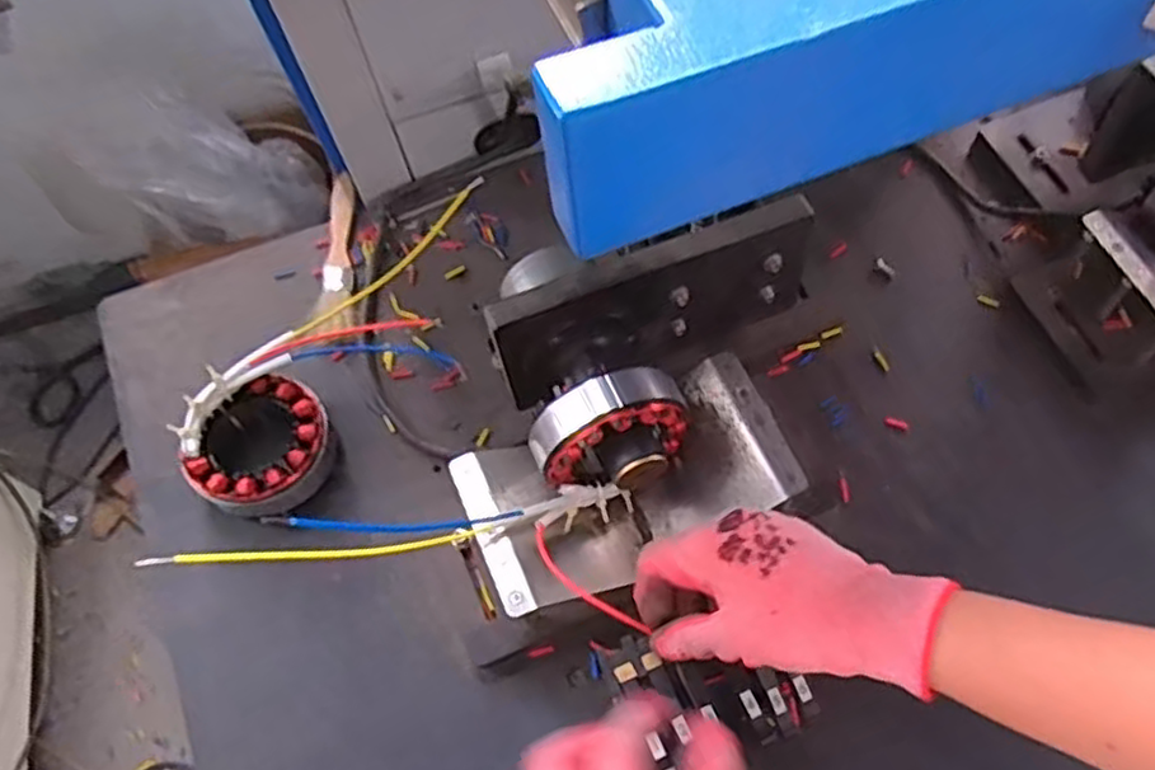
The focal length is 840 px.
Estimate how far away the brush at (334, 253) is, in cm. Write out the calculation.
Edge pixels: (346, 173), (311, 331)
Real span across the view ≈ 11.5 cm
Apparent span = √((346 - 311)² + (331 - 173)²) = 162 px
Depth = focal length · real span / apparent span = 840 · 11.5 / 162 = 59.6 cm
